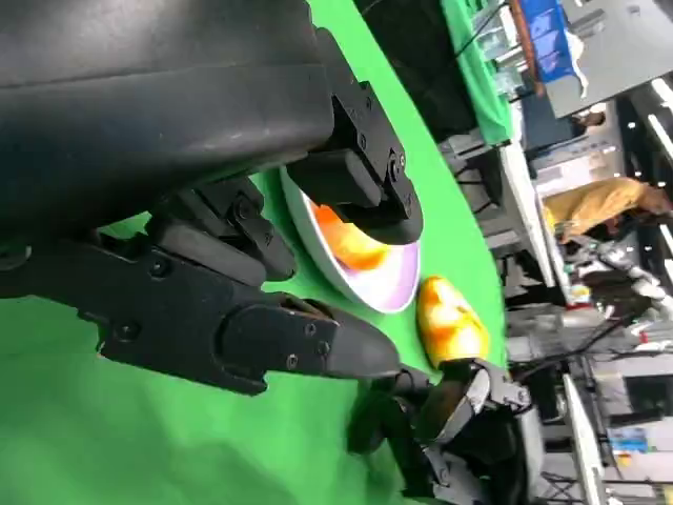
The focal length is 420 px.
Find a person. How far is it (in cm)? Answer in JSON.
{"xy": [604, 199], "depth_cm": 274.5}
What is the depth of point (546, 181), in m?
5.514
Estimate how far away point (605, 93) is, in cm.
118.6
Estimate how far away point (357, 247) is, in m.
0.285
